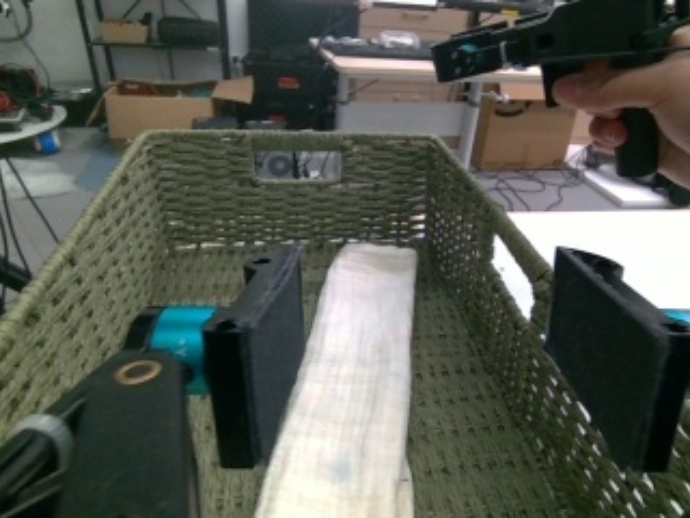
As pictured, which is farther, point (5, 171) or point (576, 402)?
point (5, 171)

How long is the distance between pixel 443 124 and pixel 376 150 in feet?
5.666

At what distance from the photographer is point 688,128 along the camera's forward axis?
22.4 cm

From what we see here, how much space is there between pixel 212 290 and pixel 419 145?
229mm

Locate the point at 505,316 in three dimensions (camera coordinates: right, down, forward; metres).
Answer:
(0.106, 0.038, 0.302)

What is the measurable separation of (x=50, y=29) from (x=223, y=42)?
0.996m

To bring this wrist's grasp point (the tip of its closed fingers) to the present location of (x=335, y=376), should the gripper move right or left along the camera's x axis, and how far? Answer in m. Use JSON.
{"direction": "left", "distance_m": 0.024}

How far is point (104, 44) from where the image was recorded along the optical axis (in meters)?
2.634

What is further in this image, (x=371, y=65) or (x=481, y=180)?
(x=481, y=180)

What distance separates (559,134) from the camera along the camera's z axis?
8.126 ft

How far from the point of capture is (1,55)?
281.0cm

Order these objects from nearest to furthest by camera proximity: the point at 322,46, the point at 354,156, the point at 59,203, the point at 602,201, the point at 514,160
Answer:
the point at 354,156
the point at 322,46
the point at 59,203
the point at 602,201
the point at 514,160

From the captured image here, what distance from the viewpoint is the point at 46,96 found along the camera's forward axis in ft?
9.020

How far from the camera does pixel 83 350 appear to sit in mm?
257

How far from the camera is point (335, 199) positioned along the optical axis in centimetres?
45.9

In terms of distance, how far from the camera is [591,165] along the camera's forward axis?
256.6 centimetres

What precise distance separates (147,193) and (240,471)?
240 mm

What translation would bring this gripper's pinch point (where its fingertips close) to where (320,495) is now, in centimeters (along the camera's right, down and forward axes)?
(-3.1, 11.1, 12.3)

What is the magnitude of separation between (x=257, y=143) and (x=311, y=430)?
0.259m

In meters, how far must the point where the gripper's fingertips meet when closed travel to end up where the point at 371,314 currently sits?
0.243

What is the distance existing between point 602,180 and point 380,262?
2465 millimetres

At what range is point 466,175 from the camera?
0.354 metres

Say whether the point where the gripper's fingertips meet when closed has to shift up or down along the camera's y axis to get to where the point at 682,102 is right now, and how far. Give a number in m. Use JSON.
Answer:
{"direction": "up", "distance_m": 0.087}

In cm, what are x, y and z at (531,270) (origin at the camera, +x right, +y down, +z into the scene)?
(10.4, 0.7, 25.4)

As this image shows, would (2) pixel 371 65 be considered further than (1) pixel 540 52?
Yes

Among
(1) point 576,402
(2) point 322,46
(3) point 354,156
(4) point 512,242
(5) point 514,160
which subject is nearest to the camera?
(1) point 576,402

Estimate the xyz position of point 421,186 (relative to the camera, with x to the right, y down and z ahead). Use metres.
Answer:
(0.076, -0.072, 0.460)
